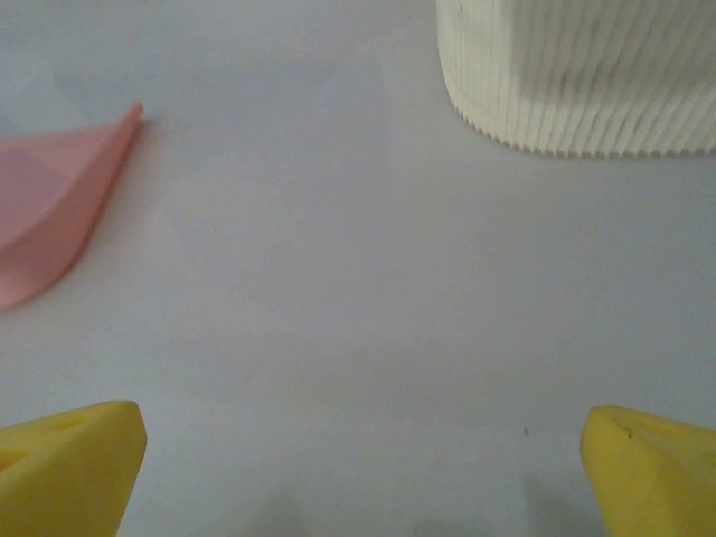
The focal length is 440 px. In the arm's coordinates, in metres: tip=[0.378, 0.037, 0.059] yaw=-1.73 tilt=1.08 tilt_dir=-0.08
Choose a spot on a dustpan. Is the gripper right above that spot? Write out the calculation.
Dustpan: pixel (56, 213)
Going straight down, the gripper lands at: (381, 466)
Offset right in the image ≈ -0.129 m
Offset up in the image ≈ 0.094 m
Image right, in the arm's axes = (cos(yaw), sin(yaw)) = (cos(-1.73), sin(-1.73)) = (-0.159, -0.987)
Image up, in the arm's axes = (-sin(yaw), cos(yaw)) = (0.987, -0.159)
Move = offset right × image right + offset up × image up = -0.129 × (-0.159, -0.987) + 0.094 × (0.987, -0.159) = (0.113, 0.112) m
Goal = tip + move = (0.378, 0.037) + (0.113, 0.112) = (0.491, 0.149) m
Length of the move = √(0.113² + 0.112²) = 0.159 m
Lined up (within 0.02 m)? 0.159 ≥ 0.02, so no
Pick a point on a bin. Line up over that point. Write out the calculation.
Bin: pixel (582, 78)
Going straight down, the gripper lands at: (381, 466)
Offset right in the image ≈ 0.078 m
Offset up in the image ≈ 0.118 m
Image right, in the arm's axes = (cos(yaw), sin(yaw)) = (cos(-1.73), sin(-1.73)) = (-0.159, -0.987)
Image up, in the arm's axes = (-sin(yaw), cos(yaw)) = (0.987, -0.159)
Move = offset right × image right + offset up × image up = 0.078 × (-0.159, -0.987) + 0.118 × (0.987, -0.159) = (0.104, -0.096) m
Goal = tip + move = (0.378, 0.037) + (0.104, -0.096) = (0.482, -0.059) m
Length of the move = √(0.104² + (-0.096)²) = 0.142 m
Already lined up (within 0.02 m)? 0.142 ≥ 0.02, so no
